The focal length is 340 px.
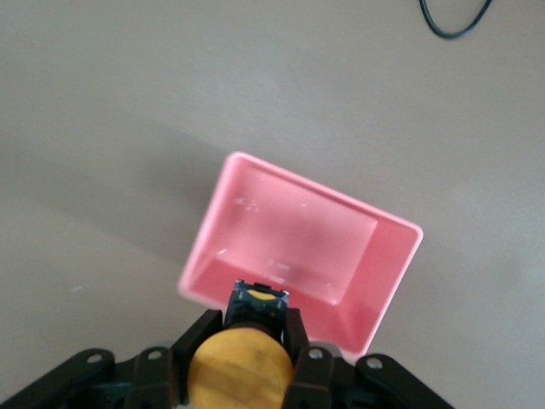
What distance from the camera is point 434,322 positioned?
315 mm

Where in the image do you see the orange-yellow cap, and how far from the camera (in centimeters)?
(241, 374), 11.7 centimeters

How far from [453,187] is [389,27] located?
14.8 centimetres

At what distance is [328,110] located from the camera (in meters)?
0.286

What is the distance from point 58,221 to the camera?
300mm

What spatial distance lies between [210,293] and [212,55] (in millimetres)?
193

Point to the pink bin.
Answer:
(325, 192)

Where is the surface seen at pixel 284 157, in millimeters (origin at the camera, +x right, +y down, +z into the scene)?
(11, -41, 292)

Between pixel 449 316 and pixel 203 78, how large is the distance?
312 millimetres

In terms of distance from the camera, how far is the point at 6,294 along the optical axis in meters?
0.310

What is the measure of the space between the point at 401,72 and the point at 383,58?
0.76 inches

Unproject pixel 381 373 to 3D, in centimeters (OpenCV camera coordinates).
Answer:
(3.4, 5.2, 10.3)

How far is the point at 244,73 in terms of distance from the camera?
282 mm

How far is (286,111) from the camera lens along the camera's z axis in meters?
0.286

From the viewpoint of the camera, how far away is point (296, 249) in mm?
303

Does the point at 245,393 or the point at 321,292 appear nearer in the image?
the point at 245,393

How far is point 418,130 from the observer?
0.946 ft

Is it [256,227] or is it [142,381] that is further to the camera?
[256,227]

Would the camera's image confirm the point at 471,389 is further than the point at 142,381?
Yes
